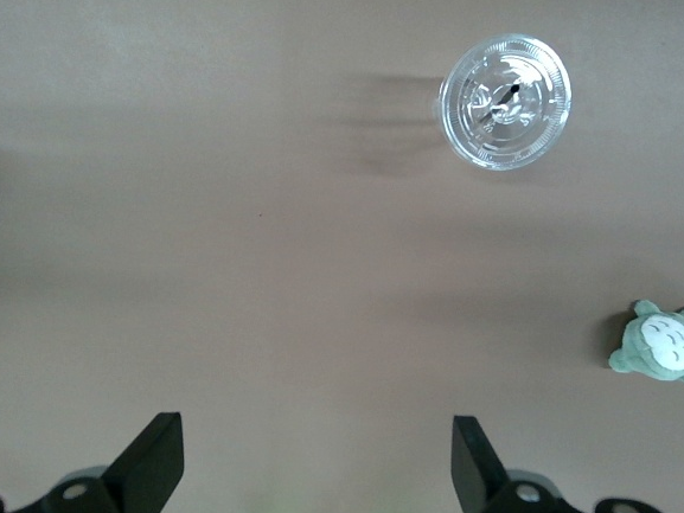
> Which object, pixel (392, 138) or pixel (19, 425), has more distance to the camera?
Pixel (19, 425).
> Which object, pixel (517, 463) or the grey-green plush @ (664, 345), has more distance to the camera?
Pixel (517, 463).
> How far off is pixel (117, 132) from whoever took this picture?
19.1 inches.
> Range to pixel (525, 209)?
20.0 inches.
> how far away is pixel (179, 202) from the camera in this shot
20.0 inches.
